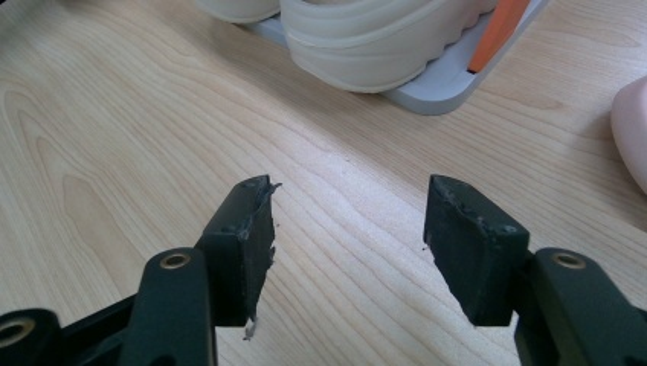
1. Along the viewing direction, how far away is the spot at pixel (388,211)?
That's 173 millimeters.
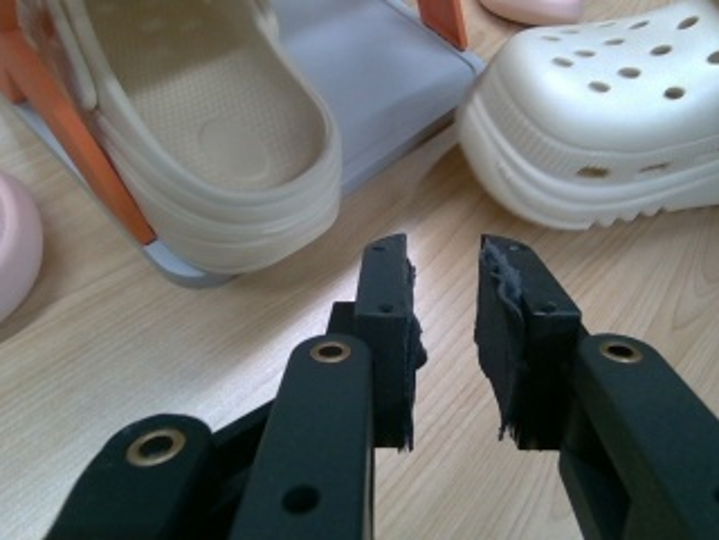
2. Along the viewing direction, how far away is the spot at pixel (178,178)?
That's 182 millimeters.
